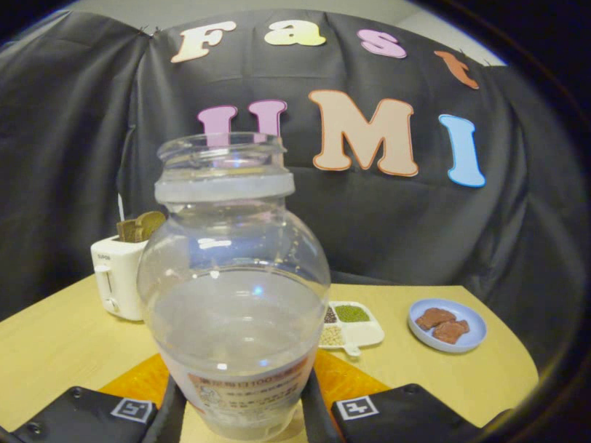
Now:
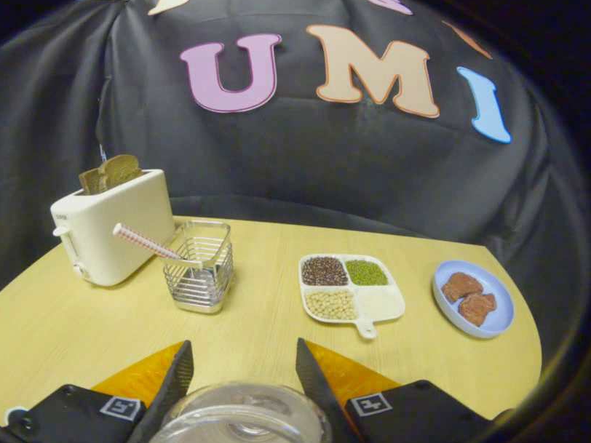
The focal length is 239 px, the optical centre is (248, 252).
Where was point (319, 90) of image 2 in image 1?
[316, 159]
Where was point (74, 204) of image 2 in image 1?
[114, 248]
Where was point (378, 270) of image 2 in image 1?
[361, 311]
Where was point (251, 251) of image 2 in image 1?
hidden
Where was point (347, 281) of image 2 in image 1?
[336, 319]
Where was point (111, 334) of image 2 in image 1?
[141, 358]
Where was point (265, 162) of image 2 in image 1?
hidden
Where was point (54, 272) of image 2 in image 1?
[78, 303]
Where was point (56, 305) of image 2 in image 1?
[82, 331]
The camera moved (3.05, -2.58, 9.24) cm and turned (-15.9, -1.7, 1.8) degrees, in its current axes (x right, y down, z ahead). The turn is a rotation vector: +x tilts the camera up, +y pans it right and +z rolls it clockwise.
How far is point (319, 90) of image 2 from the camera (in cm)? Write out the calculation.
Same point in image 1: (316, 159)
Lens distortion: too large to triangulate
Estimated depth ≈ 43.8 cm
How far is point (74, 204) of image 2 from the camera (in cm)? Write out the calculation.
Same point in image 1: (114, 248)
Lens distortion: too large to triangulate
Estimated depth ≈ 27.4 cm
